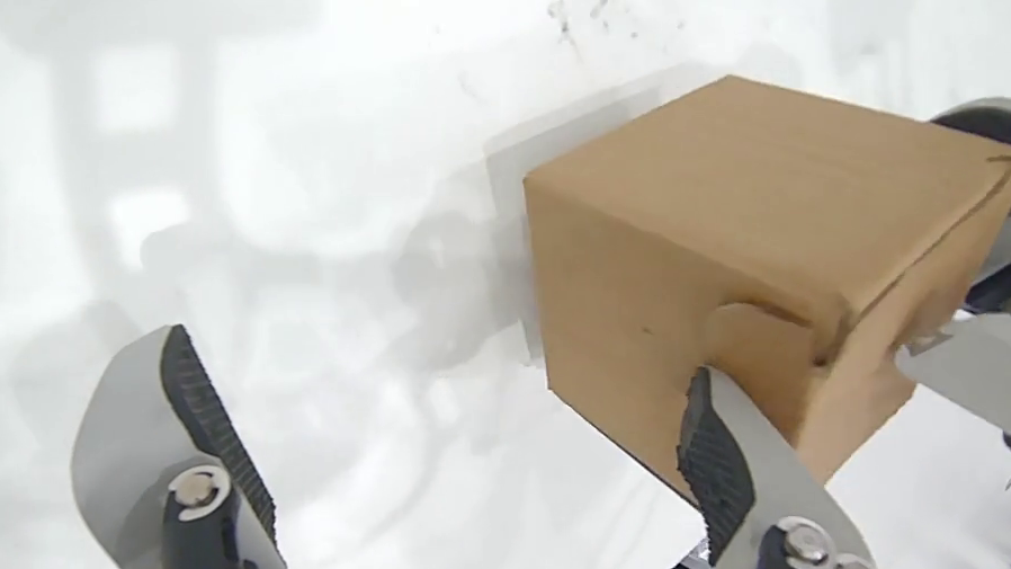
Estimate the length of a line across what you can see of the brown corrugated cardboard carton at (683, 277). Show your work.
Physical size ≈ 9.5 cm
Opposite edges: (532, 241), (918, 334)
Size in pixels = sqrt((918 - 532)^2 + (334 - 241)^2) = 397 px
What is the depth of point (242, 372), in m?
0.150
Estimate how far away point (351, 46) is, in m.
0.127
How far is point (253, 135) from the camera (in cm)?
12.6
